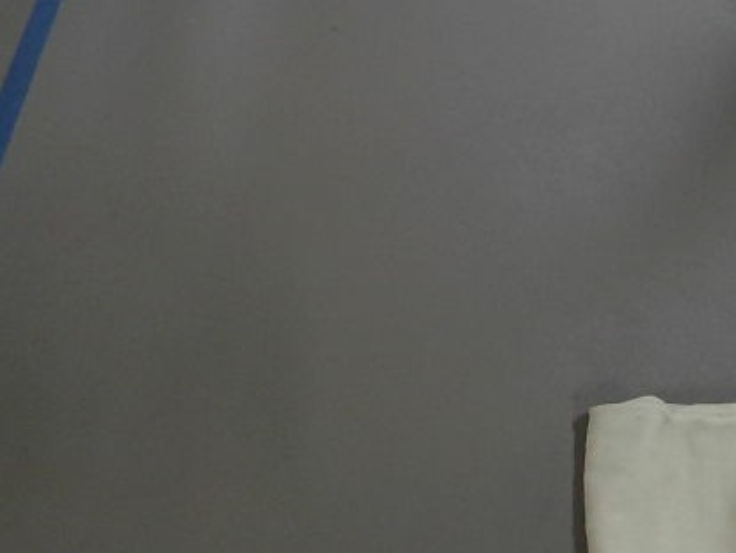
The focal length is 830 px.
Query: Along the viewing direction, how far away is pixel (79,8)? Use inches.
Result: 13.9 inches
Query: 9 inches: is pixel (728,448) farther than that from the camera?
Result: yep
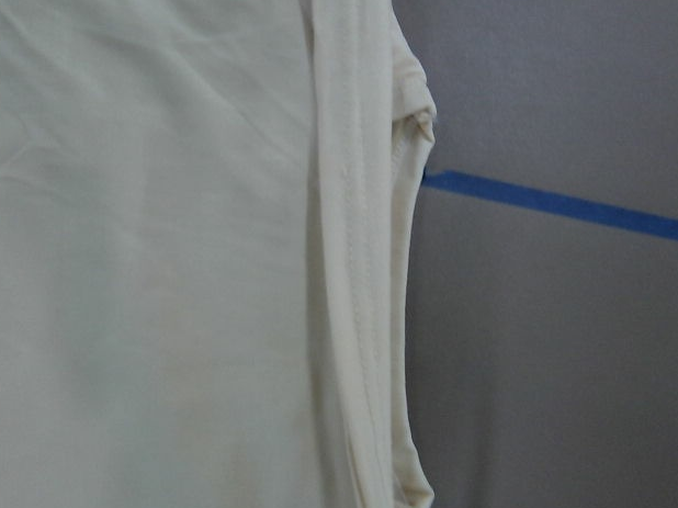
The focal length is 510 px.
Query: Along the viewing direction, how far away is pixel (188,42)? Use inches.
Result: 9.0 inches
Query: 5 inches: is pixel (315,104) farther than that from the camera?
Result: yep
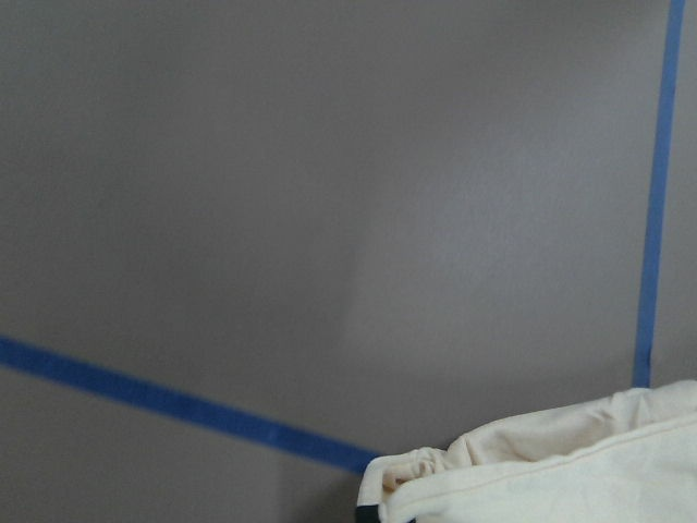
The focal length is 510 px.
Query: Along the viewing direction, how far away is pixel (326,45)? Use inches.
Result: 10.1 inches
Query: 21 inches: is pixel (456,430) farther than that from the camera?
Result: nope
